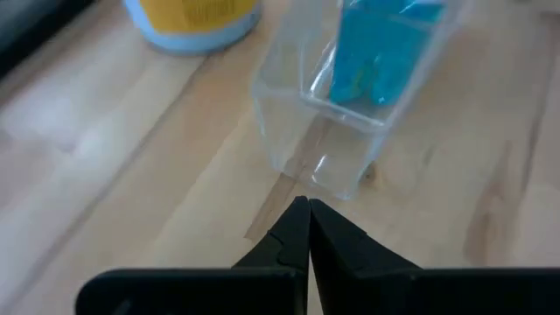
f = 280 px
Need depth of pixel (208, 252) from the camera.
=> 0.161 m
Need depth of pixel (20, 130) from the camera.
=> 0.201 m
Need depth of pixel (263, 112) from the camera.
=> 0.199 m
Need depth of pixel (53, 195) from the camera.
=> 0.179 m
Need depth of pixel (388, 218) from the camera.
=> 0.164 m
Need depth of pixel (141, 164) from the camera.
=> 0.186 m
